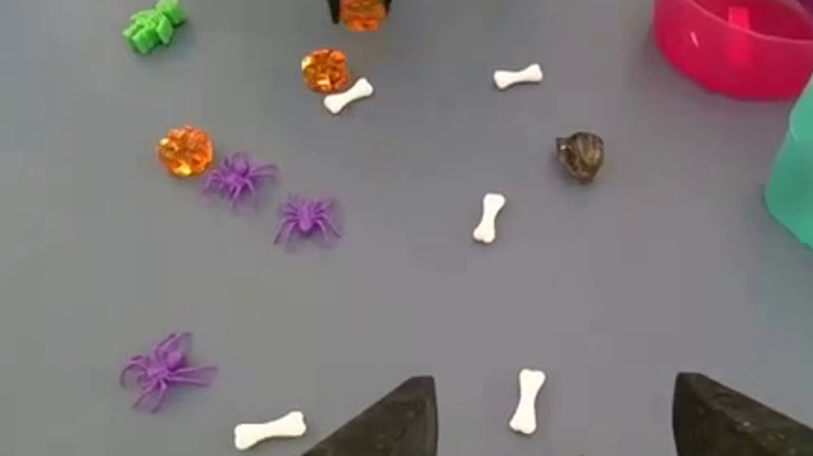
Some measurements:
Image-frame vertical shift to point the gripper at the white bone at column 285, row 426 ... down
the white bone at column 285, row 426 left or right of hand ... left
the white bone at column 285, row 426 ahead of fingertips along the approach axis (centimeters) ... 9.8
